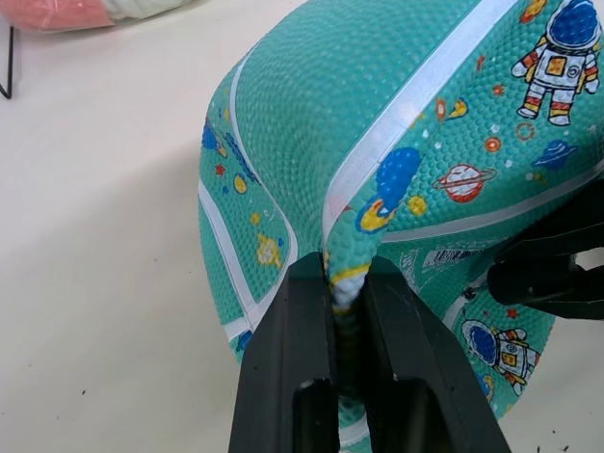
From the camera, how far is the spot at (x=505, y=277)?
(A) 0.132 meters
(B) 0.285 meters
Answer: (A) 0.132 meters
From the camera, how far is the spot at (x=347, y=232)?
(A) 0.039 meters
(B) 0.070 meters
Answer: (B) 0.070 meters
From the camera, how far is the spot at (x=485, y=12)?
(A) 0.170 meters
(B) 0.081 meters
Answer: (B) 0.081 meters
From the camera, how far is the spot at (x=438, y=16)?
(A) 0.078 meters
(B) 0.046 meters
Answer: (A) 0.078 meters
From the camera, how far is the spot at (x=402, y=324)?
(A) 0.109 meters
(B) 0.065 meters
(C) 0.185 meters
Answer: (B) 0.065 meters
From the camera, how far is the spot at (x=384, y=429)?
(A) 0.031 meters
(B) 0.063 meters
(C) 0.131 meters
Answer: (B) 0.063 meters
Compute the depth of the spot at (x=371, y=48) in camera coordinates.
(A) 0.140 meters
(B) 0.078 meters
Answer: (B) 0.078 meters
